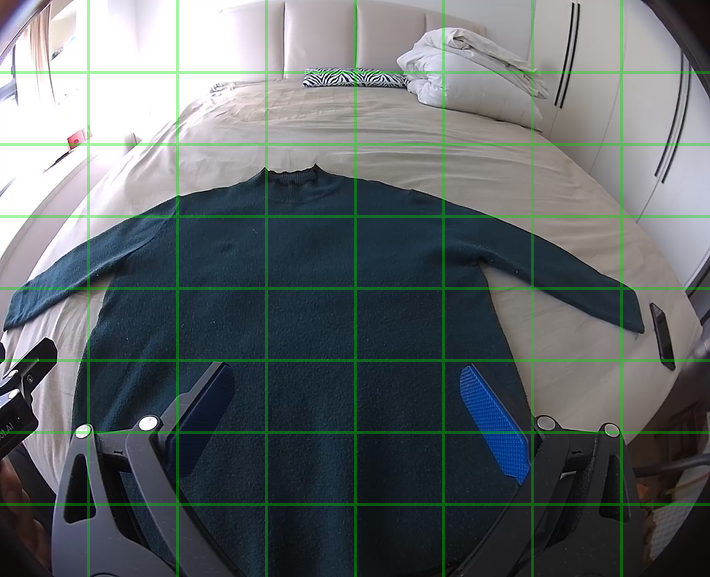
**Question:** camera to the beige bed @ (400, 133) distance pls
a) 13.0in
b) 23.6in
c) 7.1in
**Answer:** b)

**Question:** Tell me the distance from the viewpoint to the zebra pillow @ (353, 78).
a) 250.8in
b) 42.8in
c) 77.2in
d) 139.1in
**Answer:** b)

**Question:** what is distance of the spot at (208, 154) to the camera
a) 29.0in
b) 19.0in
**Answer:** b)

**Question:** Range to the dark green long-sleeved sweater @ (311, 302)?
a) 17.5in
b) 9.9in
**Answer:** b)

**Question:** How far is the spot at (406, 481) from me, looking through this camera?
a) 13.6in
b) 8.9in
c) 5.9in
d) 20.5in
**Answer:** c)

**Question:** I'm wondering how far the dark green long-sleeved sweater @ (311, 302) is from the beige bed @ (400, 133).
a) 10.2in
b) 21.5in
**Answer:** b)

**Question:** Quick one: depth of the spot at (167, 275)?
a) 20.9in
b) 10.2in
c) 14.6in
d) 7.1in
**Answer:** b)

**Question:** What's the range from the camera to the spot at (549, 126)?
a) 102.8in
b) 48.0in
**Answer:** b)

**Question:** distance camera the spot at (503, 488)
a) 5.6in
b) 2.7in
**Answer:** a)

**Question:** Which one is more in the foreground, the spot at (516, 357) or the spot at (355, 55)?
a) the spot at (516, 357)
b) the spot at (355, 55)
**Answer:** a)

